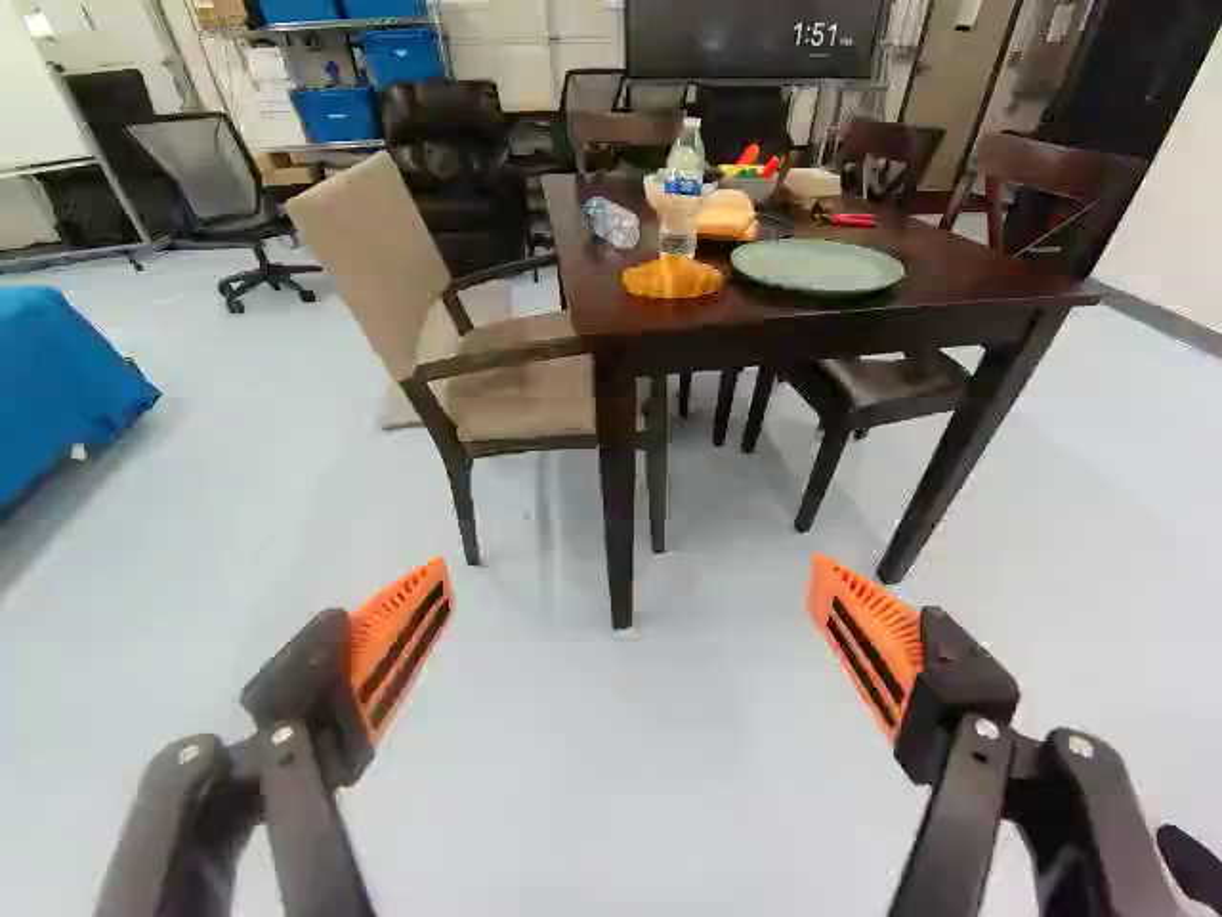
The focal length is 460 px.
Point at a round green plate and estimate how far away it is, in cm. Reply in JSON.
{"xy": [808, 266], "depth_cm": 71.6}
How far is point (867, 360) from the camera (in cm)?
110.1
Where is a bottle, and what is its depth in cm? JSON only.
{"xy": [608, 220], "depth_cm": 79.4}
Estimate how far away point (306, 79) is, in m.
3.206
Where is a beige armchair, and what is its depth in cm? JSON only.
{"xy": [510, 392], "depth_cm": 94.1}
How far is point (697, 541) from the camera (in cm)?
121.7
